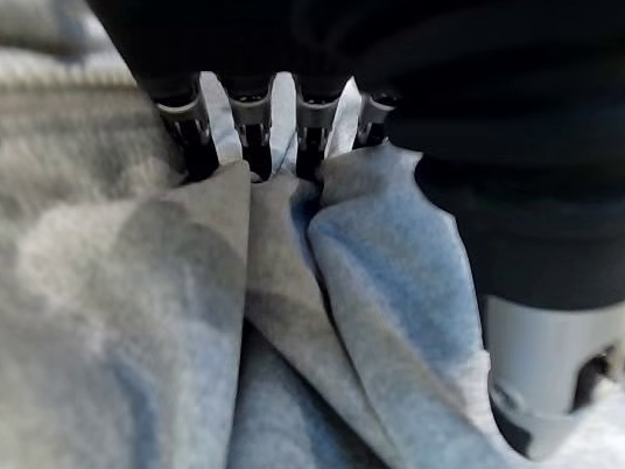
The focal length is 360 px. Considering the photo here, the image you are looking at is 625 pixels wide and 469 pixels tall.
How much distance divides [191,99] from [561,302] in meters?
0.100

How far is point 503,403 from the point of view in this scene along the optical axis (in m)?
0.084

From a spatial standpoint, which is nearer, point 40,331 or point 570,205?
point 570,205

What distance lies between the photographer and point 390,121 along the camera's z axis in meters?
0.071

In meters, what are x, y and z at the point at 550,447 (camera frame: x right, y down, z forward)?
(0.056, 0.050, 0.084)

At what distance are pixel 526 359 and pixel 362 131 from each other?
0.317ft

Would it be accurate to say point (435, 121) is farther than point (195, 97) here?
No

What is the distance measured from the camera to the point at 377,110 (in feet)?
0.430

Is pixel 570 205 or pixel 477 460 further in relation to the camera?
pixel 477 460

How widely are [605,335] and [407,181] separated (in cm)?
7.2

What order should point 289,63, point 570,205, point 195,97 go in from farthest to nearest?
point 195,97 > point 289,63 > point 570,205

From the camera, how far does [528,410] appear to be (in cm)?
8.1

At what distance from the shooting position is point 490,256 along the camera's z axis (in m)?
0.072

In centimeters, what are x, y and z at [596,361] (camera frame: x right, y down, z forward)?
(5.7, 2.5, 7.2)

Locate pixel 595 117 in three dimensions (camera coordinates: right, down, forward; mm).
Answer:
(38, -16, 50)

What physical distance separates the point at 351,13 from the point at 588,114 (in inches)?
1.45

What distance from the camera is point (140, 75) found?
0.087 m

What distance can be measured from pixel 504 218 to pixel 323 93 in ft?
0.243

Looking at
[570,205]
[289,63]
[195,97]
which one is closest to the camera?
[570,205]

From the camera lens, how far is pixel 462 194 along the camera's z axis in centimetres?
6.8

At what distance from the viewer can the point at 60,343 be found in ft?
0.304

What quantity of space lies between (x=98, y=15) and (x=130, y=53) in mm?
12

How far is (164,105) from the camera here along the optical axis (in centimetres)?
10.1
